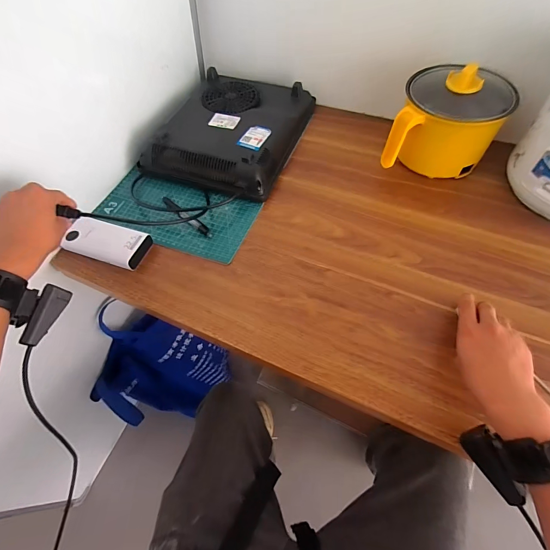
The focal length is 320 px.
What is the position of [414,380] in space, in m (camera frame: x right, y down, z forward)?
(0.179, 0.136, 0.417)

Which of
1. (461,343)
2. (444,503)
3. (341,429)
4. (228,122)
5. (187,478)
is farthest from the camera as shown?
(341,429)

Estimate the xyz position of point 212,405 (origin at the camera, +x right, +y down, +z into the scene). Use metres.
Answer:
(-0.120, 0.251, 0.620)

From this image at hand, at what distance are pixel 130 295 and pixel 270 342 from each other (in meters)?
0.238

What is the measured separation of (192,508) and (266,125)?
69.4 cm

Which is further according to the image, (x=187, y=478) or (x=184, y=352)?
(x=184, y=352)

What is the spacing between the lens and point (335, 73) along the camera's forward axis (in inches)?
28.58

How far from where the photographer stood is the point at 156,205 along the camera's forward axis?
617 millimetres

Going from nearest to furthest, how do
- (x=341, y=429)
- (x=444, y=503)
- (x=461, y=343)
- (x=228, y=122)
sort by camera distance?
(x=461, y=343)
(x=444, y=503)
(x=228, y=122)
(x=341, y=429)

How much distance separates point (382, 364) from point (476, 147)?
426mm

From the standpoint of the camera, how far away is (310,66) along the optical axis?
0.737 meters

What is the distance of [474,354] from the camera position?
1.201 feet

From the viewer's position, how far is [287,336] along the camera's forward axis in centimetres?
45.7

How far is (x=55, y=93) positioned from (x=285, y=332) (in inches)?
22.17

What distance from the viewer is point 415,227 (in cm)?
54.6

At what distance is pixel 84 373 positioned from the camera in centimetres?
80.1

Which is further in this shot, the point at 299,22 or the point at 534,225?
the point at 299,22

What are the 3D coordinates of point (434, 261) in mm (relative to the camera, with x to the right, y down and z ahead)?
(253, -21, 514)

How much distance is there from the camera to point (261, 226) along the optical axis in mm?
570

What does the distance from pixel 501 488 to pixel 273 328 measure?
1.001 ft

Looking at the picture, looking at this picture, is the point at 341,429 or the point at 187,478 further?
the point at 341,429

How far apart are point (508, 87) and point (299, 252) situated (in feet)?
1.442

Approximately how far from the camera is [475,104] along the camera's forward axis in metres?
0.552
